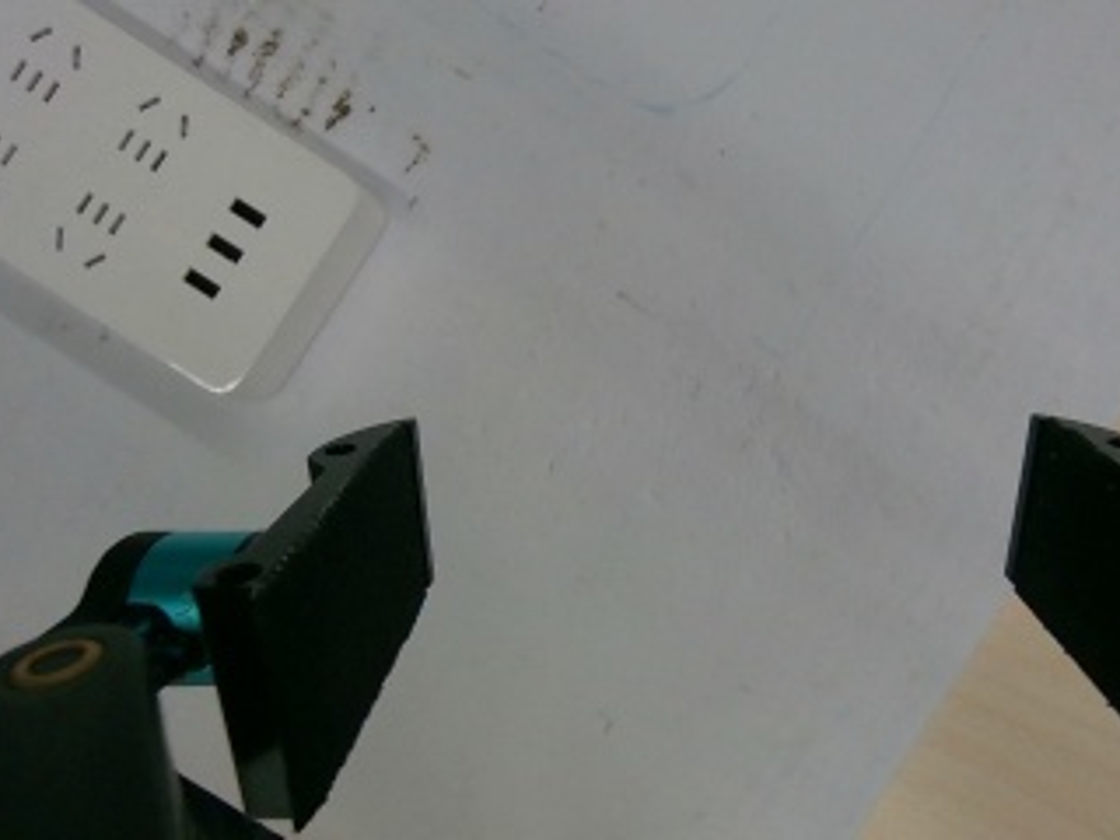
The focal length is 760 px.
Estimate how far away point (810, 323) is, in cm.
28.7
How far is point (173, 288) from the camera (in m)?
0.251
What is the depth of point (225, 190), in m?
0.252
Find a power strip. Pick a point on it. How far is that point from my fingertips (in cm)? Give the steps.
Where the fingertips would meet: at (699, 463), depth ≈ 11.2 cm
Power strip: at (85, 162), depth ≈ 25.2 cm
Ahead = object depth - fingertip depth = 25.2 - 11.2 = 14.0 cm
Right of the fingertips ≈ -19.3 cm
Down from the fingertips ≈ -9.2 cm
Distance = √(ahead² + right² + down²) = √(14.0² + (-19.3)² + (-9.2)²) = 25.6 cm
